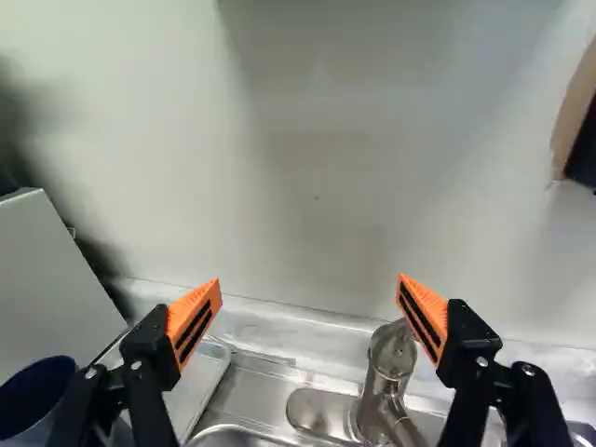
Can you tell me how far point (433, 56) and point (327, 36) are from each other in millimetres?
98

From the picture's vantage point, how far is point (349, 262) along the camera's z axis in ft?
1.061

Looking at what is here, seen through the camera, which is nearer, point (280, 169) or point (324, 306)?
point (280, 169)

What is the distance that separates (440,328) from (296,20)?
0.906 ft

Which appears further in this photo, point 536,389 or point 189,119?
point 189,119

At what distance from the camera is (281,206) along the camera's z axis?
1.002 ft

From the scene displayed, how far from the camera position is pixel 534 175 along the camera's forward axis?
0.219m

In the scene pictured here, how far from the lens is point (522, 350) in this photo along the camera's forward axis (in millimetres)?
307

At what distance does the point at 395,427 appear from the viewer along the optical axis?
0.196 meters

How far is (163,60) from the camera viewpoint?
251mm

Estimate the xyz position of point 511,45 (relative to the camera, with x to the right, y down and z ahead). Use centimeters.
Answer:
(17.2, -15.6, 17.8)

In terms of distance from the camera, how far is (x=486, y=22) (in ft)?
0.575

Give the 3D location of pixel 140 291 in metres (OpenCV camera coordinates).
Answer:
(-0.338, 0.122, 0.452)

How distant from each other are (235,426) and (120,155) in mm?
438

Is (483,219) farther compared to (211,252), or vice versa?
(211,252)

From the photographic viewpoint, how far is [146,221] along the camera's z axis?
38.3 centimetres

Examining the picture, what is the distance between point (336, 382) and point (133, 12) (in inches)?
22.13

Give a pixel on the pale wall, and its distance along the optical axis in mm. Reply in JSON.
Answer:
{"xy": [307, 140], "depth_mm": 255}
